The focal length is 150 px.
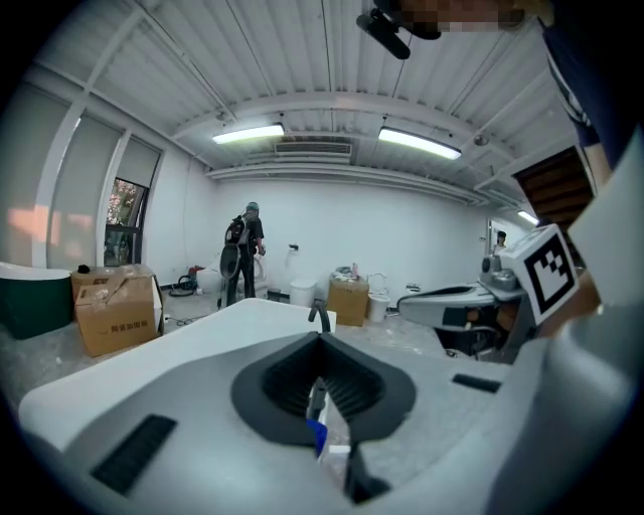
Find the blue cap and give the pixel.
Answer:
[317, 436]

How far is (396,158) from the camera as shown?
2276mm

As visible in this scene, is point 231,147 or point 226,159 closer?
point 231,147

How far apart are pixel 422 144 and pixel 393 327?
2.561m

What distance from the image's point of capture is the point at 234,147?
7.578 ft

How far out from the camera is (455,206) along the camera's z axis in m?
2.580

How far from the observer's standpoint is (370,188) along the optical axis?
2744mm

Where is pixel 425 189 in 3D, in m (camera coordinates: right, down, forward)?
(2.057, -1.335, 2.485)

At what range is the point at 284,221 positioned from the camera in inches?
115.58

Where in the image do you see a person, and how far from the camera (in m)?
(246, 252), 1.887 m

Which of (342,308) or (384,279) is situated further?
(384,279)

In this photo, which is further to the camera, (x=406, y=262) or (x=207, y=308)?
(x=406, y=262)

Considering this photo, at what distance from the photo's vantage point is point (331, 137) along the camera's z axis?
2022 mm

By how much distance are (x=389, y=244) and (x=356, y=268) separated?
0.866 m

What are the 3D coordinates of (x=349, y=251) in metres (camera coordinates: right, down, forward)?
(0.563, -0.110, 2.829)

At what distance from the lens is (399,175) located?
226.5cm

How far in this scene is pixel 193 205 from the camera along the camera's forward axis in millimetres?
2552

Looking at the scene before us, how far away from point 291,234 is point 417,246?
248.9cm

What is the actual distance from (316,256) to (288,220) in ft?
2.983
